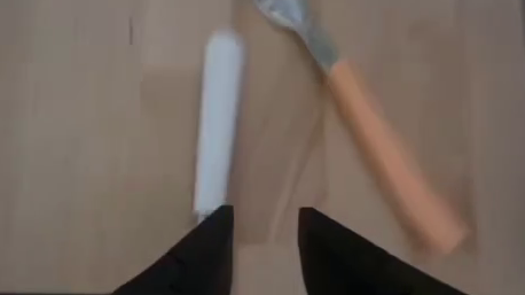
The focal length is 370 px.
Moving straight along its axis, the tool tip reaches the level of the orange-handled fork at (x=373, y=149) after 89 mm.
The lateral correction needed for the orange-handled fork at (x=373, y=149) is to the right.
